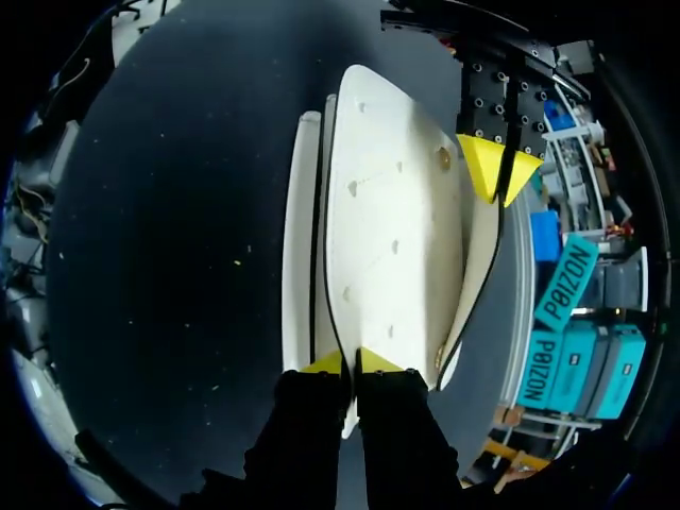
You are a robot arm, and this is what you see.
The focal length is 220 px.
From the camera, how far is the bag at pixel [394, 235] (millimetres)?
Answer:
126 mm
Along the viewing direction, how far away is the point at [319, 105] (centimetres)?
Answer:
14.2 cm
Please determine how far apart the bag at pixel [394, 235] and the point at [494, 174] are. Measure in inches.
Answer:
2.9 in
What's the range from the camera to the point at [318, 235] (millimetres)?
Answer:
131 mm
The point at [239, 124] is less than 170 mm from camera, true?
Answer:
yes
